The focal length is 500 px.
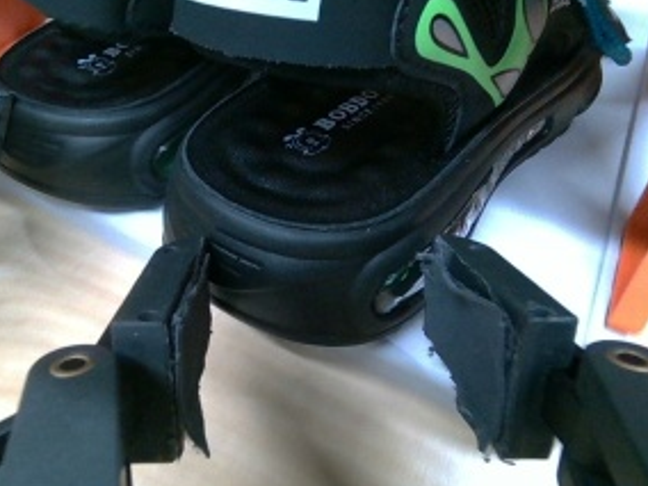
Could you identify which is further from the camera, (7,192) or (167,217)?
(7,192)

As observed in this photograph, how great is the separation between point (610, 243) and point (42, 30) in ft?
0.596

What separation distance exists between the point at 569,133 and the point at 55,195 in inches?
6.48

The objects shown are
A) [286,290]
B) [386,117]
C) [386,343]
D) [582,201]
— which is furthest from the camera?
[582,201]

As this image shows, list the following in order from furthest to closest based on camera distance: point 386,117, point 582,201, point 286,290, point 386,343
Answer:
point 582,201 > point 386,343 > point 386,117 > point 286,290

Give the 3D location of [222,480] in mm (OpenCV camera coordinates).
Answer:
(-23, 53, 110)

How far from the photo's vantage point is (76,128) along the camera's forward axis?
0.124 meters

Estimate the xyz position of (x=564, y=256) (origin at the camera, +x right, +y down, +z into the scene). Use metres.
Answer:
(0.064, 0.004, 0.139)

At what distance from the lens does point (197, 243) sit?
0.087m

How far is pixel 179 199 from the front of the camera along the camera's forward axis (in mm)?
94

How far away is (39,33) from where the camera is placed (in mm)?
149

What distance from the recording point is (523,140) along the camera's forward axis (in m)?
0.142

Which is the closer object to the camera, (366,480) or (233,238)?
(233,238)

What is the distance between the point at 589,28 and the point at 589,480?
13.2 cm

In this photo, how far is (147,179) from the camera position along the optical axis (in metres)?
0.135

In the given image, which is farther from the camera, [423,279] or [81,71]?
[81,71]

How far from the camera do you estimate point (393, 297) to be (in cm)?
9.2

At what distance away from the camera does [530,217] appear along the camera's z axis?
14.8 cm

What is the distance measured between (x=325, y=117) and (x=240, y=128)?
18mm

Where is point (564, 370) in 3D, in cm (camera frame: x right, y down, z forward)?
(3.3, 1.7, 7.1)

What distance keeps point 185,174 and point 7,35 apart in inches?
6.24

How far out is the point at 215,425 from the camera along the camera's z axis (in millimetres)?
117
